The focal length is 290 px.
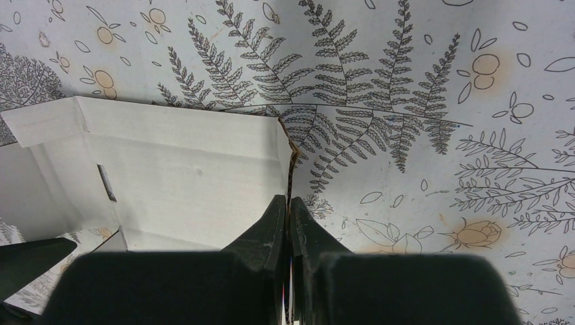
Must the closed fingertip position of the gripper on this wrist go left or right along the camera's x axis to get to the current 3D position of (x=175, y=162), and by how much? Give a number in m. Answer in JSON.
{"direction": "left", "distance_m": 0.067}

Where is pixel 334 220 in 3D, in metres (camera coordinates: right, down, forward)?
(0.025, 0.031, 0.165)

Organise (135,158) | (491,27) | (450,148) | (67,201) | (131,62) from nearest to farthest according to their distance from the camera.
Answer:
(491,27), (450,148), (131,62), (135,158), (67,201)

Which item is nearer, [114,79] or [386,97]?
[386,97]

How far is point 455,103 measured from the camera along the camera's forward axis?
119 millimetres

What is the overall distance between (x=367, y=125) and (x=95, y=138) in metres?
0.162

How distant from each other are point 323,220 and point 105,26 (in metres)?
0.150

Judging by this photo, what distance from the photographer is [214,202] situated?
0.181 meters

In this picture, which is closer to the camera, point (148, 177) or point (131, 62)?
point (131, 62)

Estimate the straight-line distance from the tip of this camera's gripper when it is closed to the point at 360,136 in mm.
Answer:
48

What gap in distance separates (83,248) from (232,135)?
198 mm

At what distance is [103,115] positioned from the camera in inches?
6.68

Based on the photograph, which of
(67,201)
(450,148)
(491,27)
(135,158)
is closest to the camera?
(491,27)

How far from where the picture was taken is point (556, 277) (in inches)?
5.78

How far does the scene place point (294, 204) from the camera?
0.124 meters

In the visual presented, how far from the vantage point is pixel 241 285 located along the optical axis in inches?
1.48

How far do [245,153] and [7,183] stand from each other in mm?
142

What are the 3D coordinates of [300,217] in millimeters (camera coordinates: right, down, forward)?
(4, 19, 107)

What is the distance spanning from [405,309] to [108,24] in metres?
0.172

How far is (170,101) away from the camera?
0.505 feet

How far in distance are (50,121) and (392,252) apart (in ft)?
0.677

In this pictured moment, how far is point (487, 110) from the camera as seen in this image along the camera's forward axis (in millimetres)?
117

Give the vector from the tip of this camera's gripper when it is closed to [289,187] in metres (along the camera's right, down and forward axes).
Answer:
(0.000, -0.007, 0.008)

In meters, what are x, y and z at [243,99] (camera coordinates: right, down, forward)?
(-0.023, -0.032, 0.143)

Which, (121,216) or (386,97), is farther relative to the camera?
(121,216)

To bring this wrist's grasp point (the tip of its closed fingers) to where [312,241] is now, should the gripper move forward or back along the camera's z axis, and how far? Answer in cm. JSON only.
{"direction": "back", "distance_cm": 6.4}

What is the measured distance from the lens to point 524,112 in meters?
0.114
